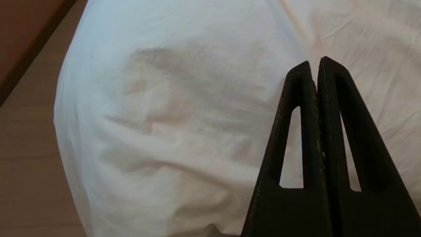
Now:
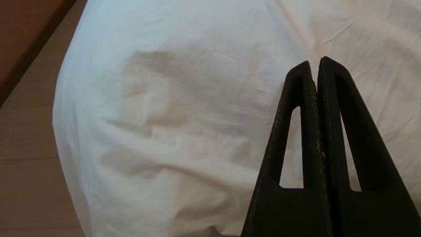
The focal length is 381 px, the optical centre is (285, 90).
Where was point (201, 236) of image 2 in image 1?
[201, 234]
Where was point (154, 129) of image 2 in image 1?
[154, 126]
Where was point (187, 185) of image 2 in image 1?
[187, 182]
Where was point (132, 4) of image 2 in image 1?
[133, 1]
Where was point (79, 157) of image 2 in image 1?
[80, 154]
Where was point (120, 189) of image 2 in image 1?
[121, 186]
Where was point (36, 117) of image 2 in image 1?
[37, 117]
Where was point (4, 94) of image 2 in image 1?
[5, 95]
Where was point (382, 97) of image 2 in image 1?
[383, 93]
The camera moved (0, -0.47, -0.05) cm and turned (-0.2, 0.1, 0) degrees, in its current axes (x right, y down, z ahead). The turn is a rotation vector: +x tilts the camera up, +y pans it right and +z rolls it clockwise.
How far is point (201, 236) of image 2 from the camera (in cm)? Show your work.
Match in image 1: (201, 234)
Lens distortion: small
Without the rotation = (201, 234) rotated by (0.2, -0.1, 0) degrees = (200, 233)
Parallax in y = 233 - 236 = -3 px, too small to triangulate
Depth by eye ≈ 37.2 cm
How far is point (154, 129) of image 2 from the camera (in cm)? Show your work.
Match in image 1: (154, 126)
Lens distortion: small
Without the rotation = (154, 126) rotated by (0.2, -0.1, 0) degrees = (153, 125)
Parallax in y = 125 - 129 = -4 px, too small to triangulate
Depth by eye ≈ 36.6 cm
